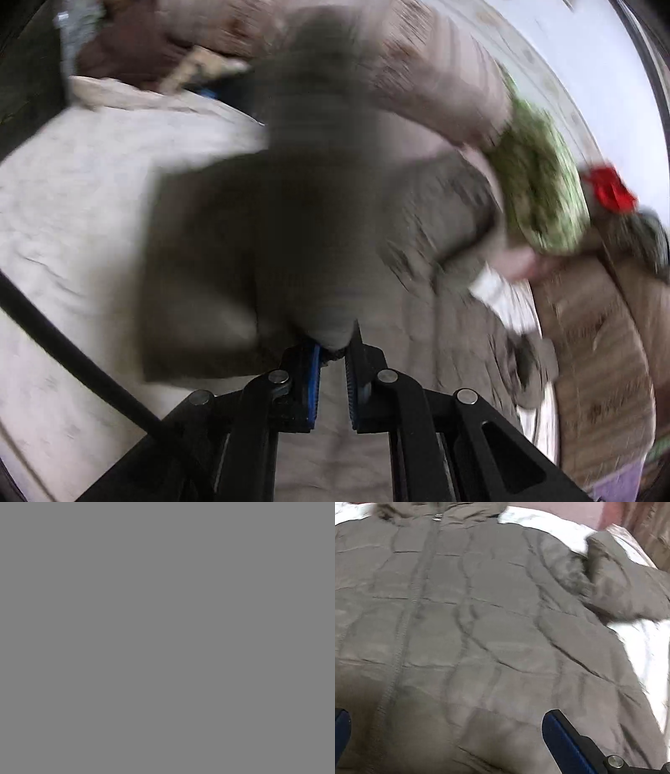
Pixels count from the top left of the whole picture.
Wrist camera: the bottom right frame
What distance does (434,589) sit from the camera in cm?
27.2

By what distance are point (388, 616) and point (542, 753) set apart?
0.201 m

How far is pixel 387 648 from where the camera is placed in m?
0.205

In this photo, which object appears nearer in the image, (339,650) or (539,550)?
(339,650)

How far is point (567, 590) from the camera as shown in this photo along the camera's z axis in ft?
1.039

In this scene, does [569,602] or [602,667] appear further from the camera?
[569,602]

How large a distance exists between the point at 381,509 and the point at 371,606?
10.09 inches

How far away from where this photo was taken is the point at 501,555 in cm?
34.5

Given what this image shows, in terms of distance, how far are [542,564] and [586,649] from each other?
0.544ft

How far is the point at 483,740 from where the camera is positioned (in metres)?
0.165

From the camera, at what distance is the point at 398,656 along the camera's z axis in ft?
0.663

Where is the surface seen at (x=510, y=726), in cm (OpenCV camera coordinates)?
(0.9, 6.9, 17.6)

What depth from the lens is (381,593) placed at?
25.0 centimetres

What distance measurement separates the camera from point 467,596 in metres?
0.274

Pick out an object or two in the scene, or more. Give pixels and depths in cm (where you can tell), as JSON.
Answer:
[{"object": "white sheet", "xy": [653, 645]}, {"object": "olive quilted hooded jacket", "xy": [450, 607], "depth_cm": 25.7}]

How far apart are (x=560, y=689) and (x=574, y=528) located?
47.7 cm

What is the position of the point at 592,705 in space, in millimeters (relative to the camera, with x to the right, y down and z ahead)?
(85, 59, 199)
